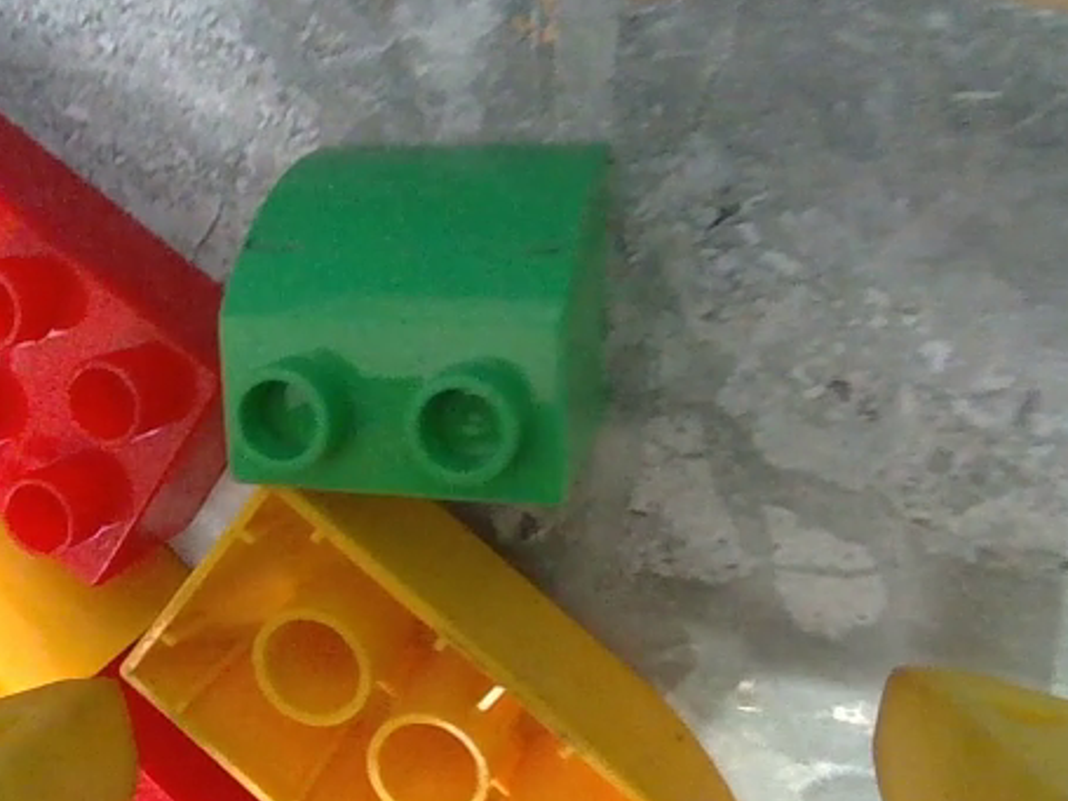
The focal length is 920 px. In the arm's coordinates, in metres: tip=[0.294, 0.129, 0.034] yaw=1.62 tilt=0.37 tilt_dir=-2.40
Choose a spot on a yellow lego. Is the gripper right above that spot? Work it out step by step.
Yellow lego: at (355, 654)
Spot straight below the gripper: (506, 719)
Gap right in the picture ≈ -0.015 m
Gap up in the picture ≈ 0.007 m
Picture right, in the arm's axes = (cos(yaw), sin(yaw)) = (cos(1.62), sin(1.62)) = (-0.049, 0.999)
Picture up, in the arm's axes = (-sin(yaw), cos(yaw)) = (-0.999, -0.049)
Move = gap right * picture right + gap up * picture up = -0.015 * (-0.049, 0.999) + 0.007 * (-0.999, -0.049) = (-0.006, -0.015) m
Goal = tip + move = (0.294, 0.129) + (-0.006, -0.015) = (0.288, 0.114) m
Distance to move = sqrt((-0.006)^2 + (-0.015)^2) = 0.016 m
Lined up (within 0.02 m)? 0.016 < 0.02, so yes
